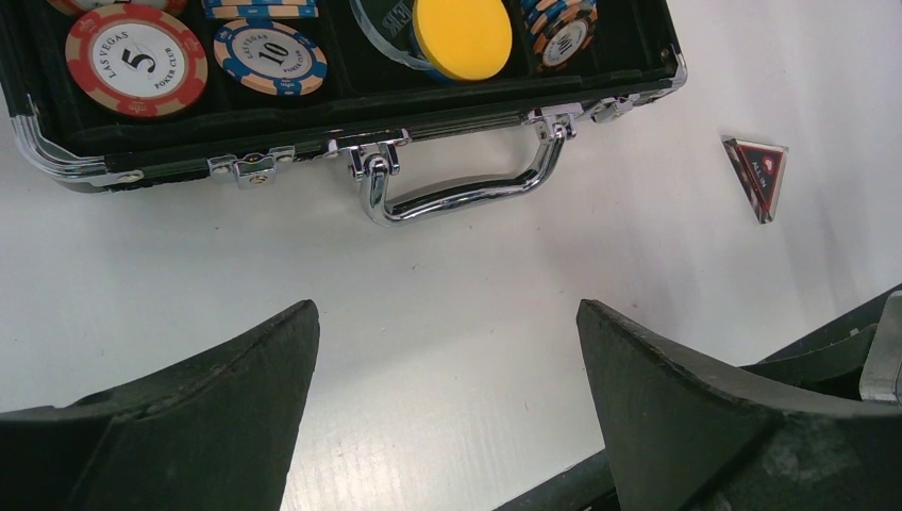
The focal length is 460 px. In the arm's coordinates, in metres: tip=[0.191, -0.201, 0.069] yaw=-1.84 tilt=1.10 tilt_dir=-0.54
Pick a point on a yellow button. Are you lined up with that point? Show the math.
Yellow button: pixel (462, 27)
Going straight down, the gripper lands at: (384, 316)
Gap right in the image ≈ 0.021 m
Gap up in the image ≈ 0.129 m
Image right, in the arm's axes = (cos(yaw), sin(yaw)) = (cos(-1.84), sin(-1.84)) = (-0.266, -0.964)
Image up, in the arm's axes = (-sin(yaw), cos(yaw)) = (0.964, -0.266)
Move = gap right · image right + gap up · image up = 0.021 · (-0.266, -0.964) + 0.129 · (0.964, -0.266) = (0.119, -0.055) m
Target = tip + move = (0.191, -0.201) + (0.119, -0.055) = (0.310, -0.256) m
Length of the move = √(0.119² + (-0.055)²) = 0.131 m
Lined up (within 0.02 m)? 0.131 ≥ 0.02, so no
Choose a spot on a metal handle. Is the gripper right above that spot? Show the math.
Metal handle: pixel (458, 194)
Going straight down, the gripper lands at: (384, 316)
Gap right in the image ≈ 0.031 m
Gap up in the image ≈ 0.057 m
Image right, in the arm's axes = (cos(yaw), sin(yaw)) = (cos(-1.84), sin(-1.84)) = (-0.266, -0.964)
Image up, in the arm's axes = (-sin(yaw), cos(yaw)) = (0.964, -0.266)
Move = gap right · image right + gap up · image up = 0.031 · (-0.266, -0.964) + 0.057 · (0.964, -0.266) = (0.047, -0.045) m
Target = tip + move = (0.191, -0.201) + (0.047, -0.045) = (0.238, -0.246) m
Length of the move = √(0.047² + (-0.045)²) = 0.065 m
Lined up (within 0.02 m)? 0.065 ≥ 0.02, so no
